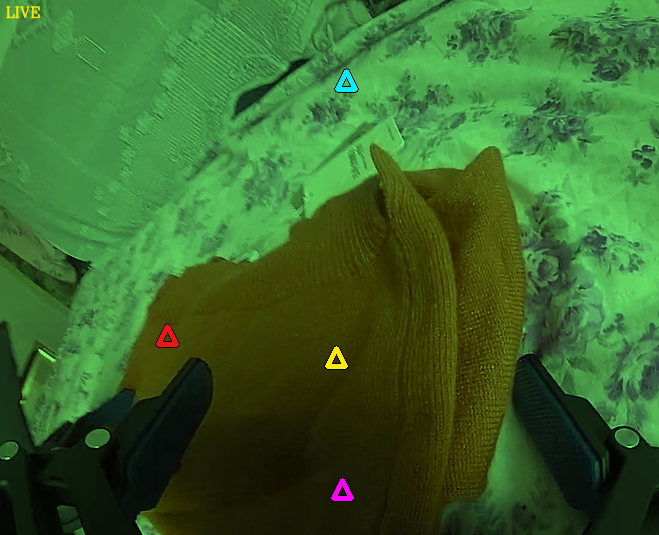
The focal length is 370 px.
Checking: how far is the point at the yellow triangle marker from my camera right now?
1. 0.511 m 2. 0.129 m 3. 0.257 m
2
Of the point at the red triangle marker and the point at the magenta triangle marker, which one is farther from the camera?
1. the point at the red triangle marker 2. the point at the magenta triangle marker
1
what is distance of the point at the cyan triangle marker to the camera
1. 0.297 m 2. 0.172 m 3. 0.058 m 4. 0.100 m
1
